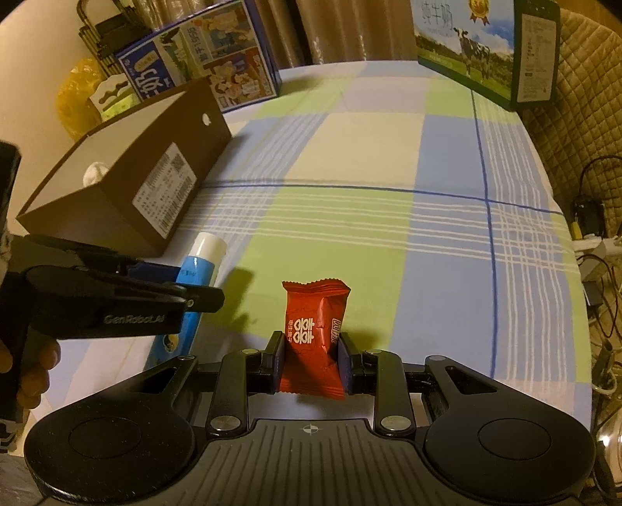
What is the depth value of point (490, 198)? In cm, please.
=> It's about 24.4 centimetres away.
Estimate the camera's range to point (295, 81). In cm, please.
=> About 53.5 centimetres.
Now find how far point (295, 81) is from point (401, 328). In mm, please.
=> Straight line: 567 millimetres.
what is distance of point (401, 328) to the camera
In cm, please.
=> Roughly 19.7 centimetres.
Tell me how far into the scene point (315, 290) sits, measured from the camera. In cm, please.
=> Point (315, 290) sits about 14.5 centimetres away.
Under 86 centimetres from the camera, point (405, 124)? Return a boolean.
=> True
